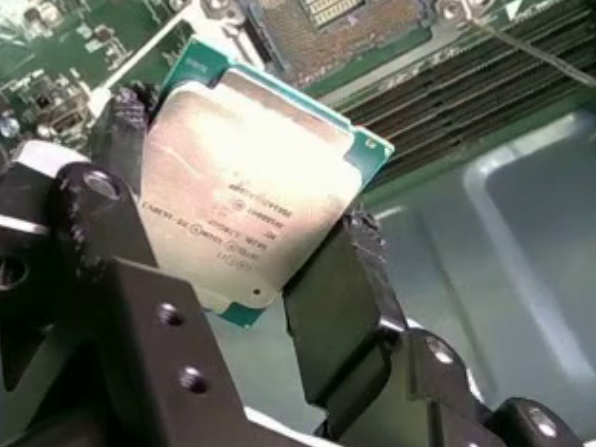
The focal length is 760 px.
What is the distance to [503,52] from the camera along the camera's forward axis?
11.89 inches

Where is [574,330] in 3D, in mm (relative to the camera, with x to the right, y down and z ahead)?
(85, 33, 248)

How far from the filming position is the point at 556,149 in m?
0.319

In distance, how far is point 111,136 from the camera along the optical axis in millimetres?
135

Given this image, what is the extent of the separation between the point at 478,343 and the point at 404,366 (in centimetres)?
14.6

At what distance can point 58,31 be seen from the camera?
0.275 meters

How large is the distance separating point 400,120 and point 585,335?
0.111m

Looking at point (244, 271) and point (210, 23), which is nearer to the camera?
point (244, 271)

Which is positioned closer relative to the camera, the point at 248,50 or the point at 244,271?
the point at 244,271

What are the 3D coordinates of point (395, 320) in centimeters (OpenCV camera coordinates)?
(1.6, 1.7, 13.2)

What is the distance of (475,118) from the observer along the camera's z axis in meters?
0.317

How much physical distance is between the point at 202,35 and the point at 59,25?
0.055 m

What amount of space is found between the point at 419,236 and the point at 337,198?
166mm

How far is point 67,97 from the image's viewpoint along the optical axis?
29.0 centimetres

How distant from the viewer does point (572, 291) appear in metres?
0.261

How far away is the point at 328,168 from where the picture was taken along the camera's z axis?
0.478 ft

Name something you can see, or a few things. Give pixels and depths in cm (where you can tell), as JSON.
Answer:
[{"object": "cpu", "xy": [240, 187], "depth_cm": 14.5}, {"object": "thin wire lever", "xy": [566, 67]}]

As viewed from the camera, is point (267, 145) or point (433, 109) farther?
point (433, 109)
